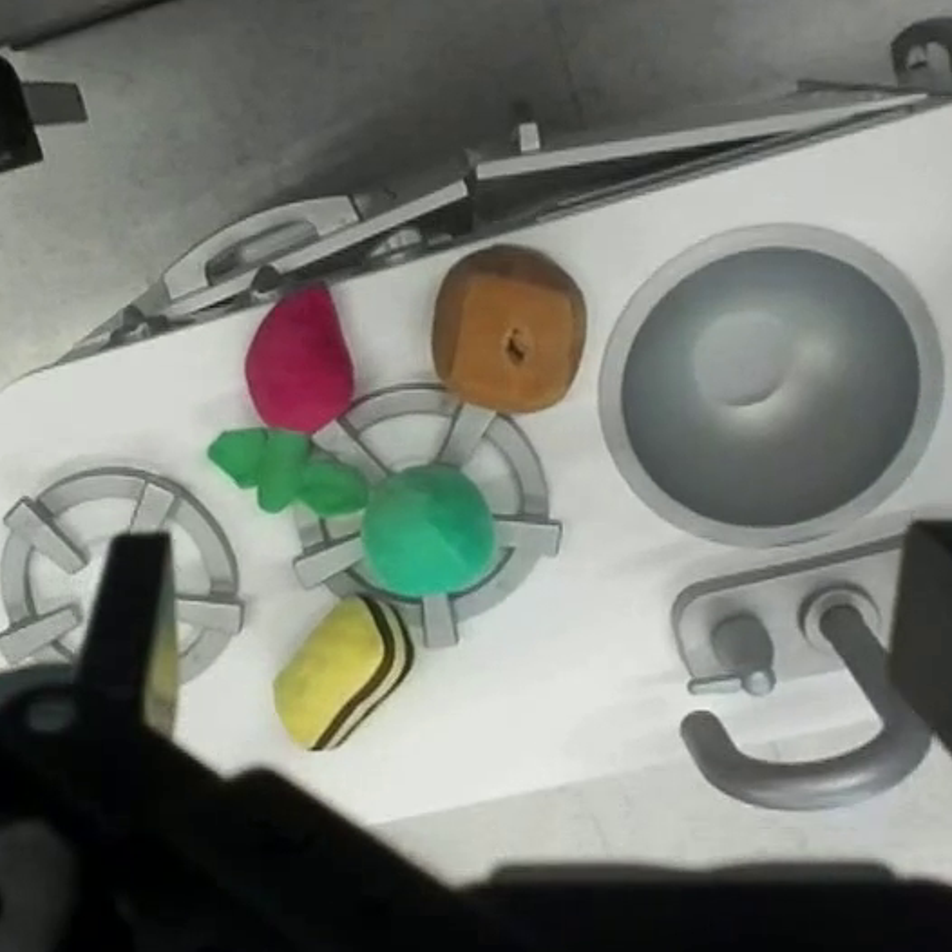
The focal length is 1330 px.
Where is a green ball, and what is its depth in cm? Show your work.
Location: (429, 529)
Edge pixels: (360, 534), (496, 527)
Size in the image = √((496 - 360)² + (534 - 527)²) = 136 px
Physical size ≈ 6.7 cm
Depth = focal length · physical size / size in the image = 1330 · 6.7 / 136 = 65.5 cm
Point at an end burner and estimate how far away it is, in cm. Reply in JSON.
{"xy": [49, 534], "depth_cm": 72.4}
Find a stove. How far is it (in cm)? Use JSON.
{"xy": [549, 719], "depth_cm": 71.4}
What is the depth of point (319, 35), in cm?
112.4
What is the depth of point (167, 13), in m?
1.138
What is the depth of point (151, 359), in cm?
69.6
